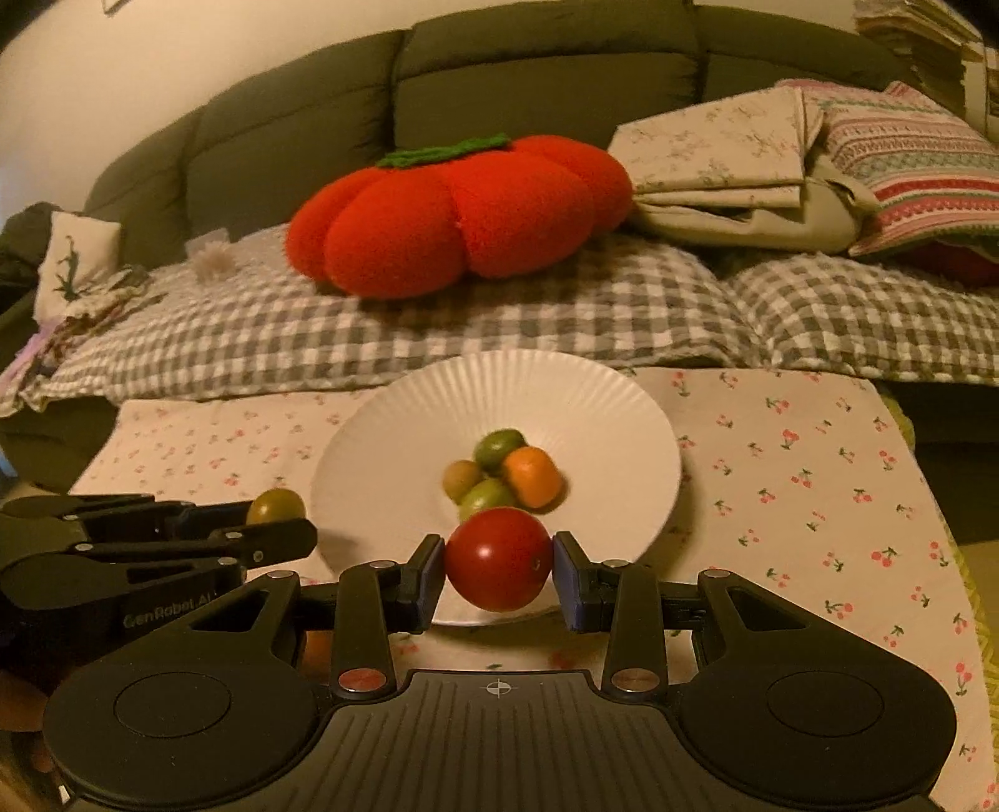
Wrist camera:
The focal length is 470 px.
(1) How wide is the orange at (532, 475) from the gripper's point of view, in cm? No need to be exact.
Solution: 3 cm
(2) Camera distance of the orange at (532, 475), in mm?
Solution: 252 mm
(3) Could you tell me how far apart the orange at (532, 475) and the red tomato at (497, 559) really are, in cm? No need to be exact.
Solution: 13 cm
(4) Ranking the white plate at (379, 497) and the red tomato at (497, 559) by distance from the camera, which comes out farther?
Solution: The white plate
